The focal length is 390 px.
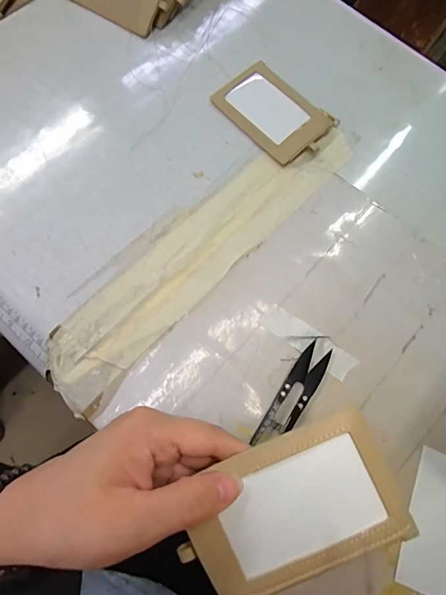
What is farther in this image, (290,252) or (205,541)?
(290,252)

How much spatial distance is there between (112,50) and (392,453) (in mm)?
482

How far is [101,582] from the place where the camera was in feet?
1.014

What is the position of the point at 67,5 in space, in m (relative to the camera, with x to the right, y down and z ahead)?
(-0.174, -0.327, 0.439)

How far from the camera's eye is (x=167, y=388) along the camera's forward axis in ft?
1.069

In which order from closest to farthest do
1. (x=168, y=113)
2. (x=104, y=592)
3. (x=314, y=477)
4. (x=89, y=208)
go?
(x=314, y=477) → (x=104, y=592) → (x=89, y=208) → (x=168, y=113)

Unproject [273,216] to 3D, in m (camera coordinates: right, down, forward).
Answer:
(0.047, -0.077, 0.373)

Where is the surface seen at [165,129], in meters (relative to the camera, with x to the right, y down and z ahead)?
(-0.059, -0.172, 0.401)

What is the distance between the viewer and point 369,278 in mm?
352

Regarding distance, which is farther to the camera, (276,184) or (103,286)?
(276,184)

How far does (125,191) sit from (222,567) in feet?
1.002

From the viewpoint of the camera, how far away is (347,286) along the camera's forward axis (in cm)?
35.2

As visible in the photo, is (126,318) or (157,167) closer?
(126,318)

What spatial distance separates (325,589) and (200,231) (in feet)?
0.993

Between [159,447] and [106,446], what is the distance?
0.026 m

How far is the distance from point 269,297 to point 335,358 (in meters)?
0.077

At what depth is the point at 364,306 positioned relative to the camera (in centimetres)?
34.5

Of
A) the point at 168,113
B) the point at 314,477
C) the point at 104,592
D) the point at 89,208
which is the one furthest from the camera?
the point at 168,113

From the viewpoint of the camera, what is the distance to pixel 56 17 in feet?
1.426

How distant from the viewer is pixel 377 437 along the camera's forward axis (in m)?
0.318

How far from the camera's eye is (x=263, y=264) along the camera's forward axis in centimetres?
36.0

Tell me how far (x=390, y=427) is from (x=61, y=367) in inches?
10.79

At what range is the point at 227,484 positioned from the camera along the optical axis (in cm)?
20.2
